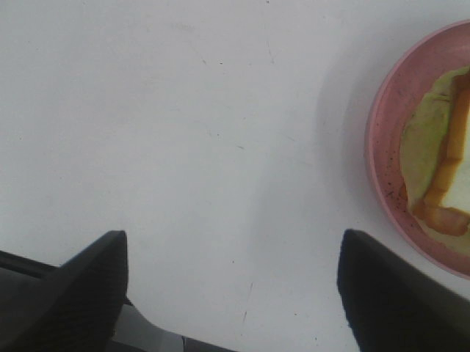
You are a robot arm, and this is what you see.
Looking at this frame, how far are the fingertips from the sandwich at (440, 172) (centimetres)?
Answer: Around 21.6 centimetres, I'd say.
